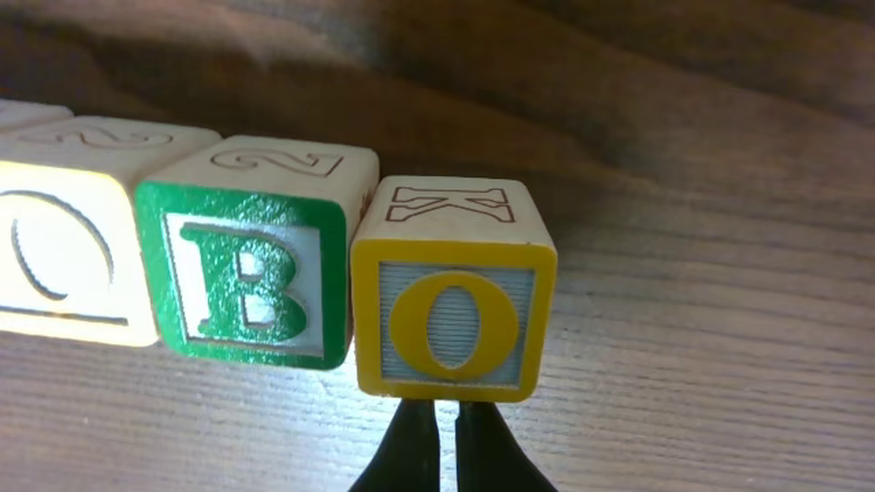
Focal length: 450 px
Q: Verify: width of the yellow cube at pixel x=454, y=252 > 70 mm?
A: No
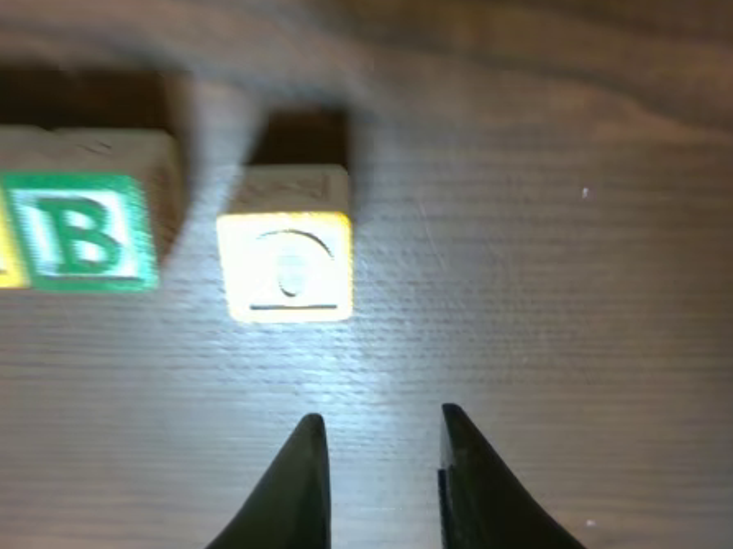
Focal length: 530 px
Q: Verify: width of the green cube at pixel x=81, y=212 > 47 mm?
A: No
